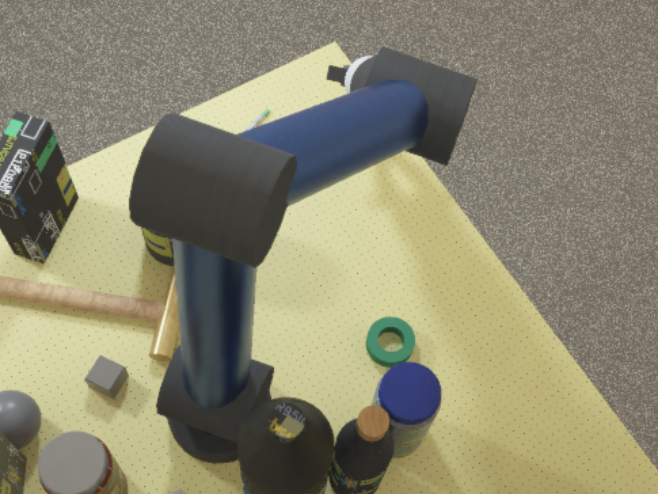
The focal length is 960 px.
How far is the jar located at x=409, y=403 from me, looking through this camera?
1: 357 millimeters 2: 216 millimeters 3: 978 millimeters 4: 591 millimeters
3
Does the hammer located at x=57, y=297 lie beyond 2000 millimeters of the camera?
1: Yes 2: No
2
Could you estimate how far the spot at pixel x=54, y=441 is from the camera?
1: 483 millimeters 2: 123 millimeters 3: 244 millimeters 4: 956 millimeters
4
